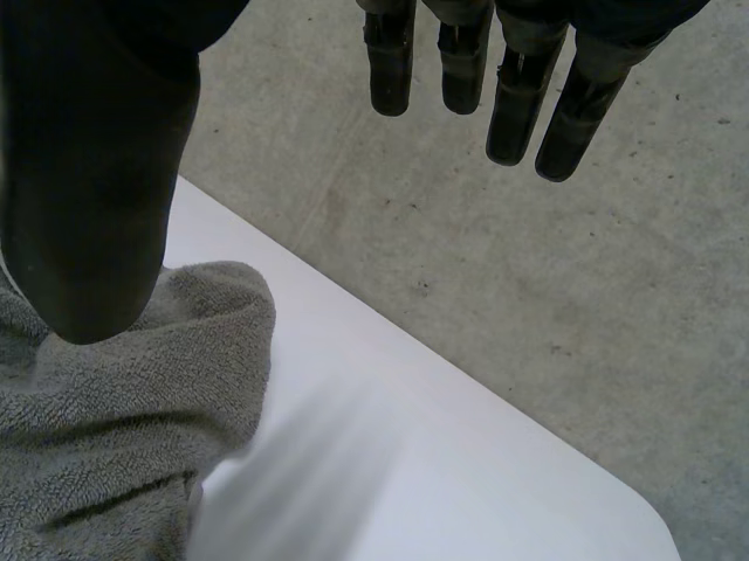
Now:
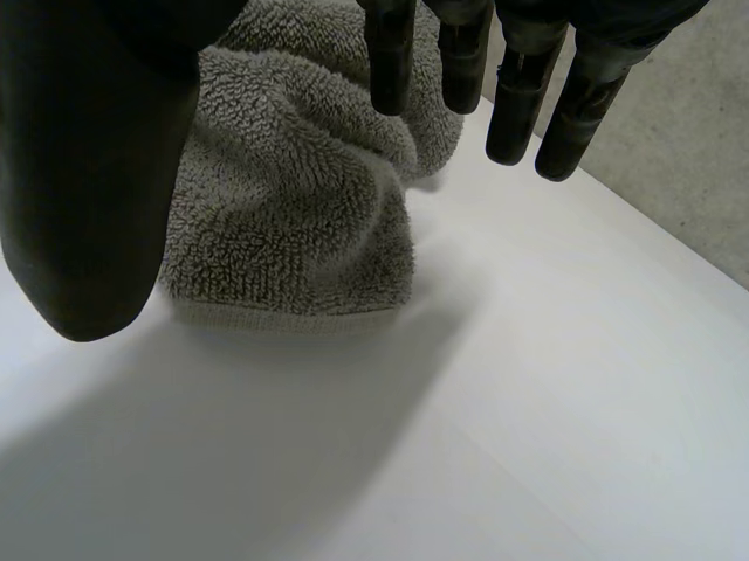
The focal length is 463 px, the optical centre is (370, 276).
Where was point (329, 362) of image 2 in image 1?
out of view
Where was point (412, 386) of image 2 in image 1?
out of view
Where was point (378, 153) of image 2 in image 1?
[162, 484]
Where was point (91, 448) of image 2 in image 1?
out of view
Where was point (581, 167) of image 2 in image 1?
[423, 343]
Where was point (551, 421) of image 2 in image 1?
out of view
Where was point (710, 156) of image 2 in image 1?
[520, 334]
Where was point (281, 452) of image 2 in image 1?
out of view
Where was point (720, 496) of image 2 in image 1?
out of view
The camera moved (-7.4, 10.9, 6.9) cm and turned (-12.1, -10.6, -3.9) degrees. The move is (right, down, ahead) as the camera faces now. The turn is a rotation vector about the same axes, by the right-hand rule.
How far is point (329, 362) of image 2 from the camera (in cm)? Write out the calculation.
Match in image 1: out of view, so can't triangulate
Depth ≈ 16.5 cm
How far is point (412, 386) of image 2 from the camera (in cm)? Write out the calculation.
Match in image 1: out of view, so can't triangulate
Depth ≈ 17.5 cm
